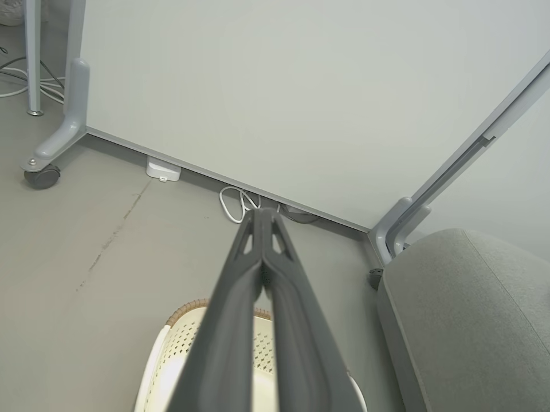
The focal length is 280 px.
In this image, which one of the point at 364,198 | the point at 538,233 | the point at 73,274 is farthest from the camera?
the point at 538,233

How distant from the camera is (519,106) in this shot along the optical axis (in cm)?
68.9

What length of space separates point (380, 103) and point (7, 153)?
2.975ft

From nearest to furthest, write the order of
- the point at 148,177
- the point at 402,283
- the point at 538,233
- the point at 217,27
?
the point at 217,27 → the point at 402,283 → the point at 148,177 → the point at 538,233

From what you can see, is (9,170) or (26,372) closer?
(26,372)

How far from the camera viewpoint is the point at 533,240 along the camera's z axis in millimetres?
997

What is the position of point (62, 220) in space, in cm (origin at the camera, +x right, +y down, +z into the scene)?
(-44.9, 3.1, 57.5)

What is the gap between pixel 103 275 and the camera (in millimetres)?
534

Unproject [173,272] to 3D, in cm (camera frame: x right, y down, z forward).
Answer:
(-22.0, 14.3, 60.8)

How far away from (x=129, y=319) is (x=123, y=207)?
0.283 metres

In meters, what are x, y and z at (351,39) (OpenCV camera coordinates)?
(0.165, -0.361, 0.591)

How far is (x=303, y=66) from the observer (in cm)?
62.5

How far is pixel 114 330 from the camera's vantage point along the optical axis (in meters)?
0.477

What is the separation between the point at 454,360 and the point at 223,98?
70.7cm

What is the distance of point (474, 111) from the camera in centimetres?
70.0

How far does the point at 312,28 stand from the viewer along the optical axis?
0.577 metres

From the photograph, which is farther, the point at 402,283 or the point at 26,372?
the point at 402,283

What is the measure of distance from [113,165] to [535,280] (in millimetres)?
989

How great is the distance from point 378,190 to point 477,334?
1.536 ft

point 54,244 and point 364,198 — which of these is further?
point 364,198

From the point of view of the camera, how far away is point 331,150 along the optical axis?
2.502 ft

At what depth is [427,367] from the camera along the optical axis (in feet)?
1.714

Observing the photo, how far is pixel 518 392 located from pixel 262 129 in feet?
2.246
